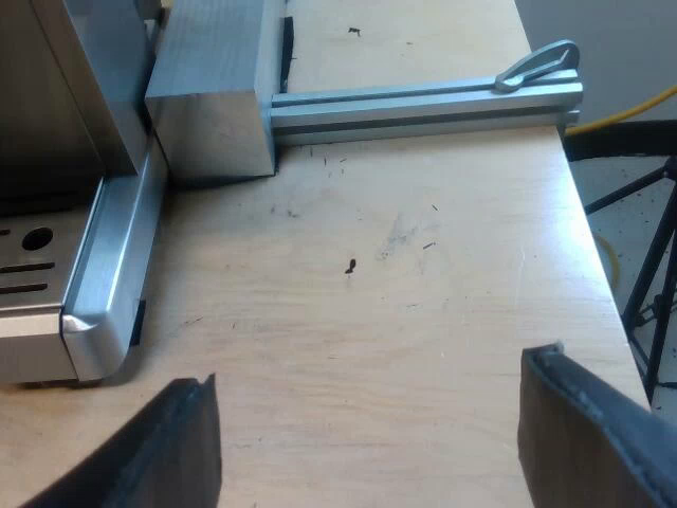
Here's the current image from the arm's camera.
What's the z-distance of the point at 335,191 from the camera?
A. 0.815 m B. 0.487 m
B
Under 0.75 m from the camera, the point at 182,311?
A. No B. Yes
B
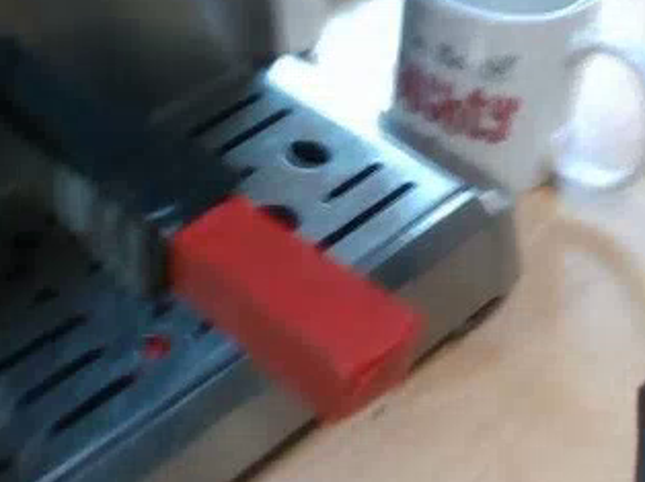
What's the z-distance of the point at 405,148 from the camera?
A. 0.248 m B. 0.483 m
B
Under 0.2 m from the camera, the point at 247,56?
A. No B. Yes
A
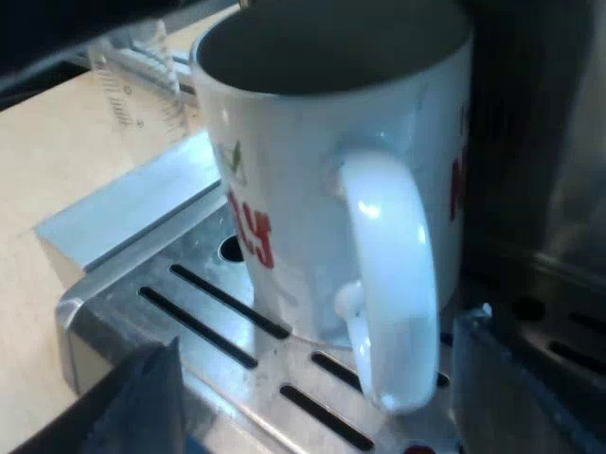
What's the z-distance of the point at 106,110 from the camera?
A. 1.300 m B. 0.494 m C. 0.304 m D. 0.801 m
B
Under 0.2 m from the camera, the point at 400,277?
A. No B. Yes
B
